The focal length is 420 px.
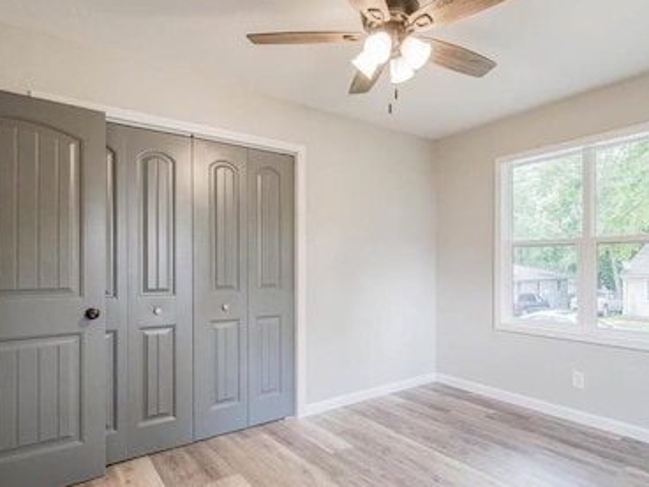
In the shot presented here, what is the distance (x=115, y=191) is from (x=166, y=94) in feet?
2.40

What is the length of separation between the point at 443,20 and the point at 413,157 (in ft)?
8.10

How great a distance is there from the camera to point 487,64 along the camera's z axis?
82.2 inches

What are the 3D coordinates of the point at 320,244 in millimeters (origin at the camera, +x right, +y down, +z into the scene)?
(-15, 22, 3539)

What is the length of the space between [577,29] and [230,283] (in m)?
2.66

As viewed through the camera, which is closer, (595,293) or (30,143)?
(30,143)

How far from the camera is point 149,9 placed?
7.73ft

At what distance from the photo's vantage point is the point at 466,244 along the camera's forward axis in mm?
4027

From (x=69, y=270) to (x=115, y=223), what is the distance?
1.32 ft

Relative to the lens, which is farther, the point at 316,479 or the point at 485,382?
the point at 485,382

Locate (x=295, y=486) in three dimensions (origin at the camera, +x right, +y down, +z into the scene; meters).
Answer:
(-0.15, 1.36, 2.29)

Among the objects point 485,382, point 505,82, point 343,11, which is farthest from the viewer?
point 485,382

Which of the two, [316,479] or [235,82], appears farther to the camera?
[235,82]

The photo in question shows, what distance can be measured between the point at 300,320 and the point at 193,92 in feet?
5.92

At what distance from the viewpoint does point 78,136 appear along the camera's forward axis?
2501 mm

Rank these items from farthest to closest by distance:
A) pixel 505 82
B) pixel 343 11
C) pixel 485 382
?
pixel 485 382
pixel 505 82
pixel 343 11

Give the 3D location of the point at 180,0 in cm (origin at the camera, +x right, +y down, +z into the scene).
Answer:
(-69, -119, 227)

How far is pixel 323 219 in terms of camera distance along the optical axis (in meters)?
3.58

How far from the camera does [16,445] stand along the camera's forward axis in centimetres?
225

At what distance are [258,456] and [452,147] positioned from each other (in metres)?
3.26

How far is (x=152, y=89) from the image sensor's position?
2897mm

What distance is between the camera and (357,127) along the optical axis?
3840 mm

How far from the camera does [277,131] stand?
133 inches
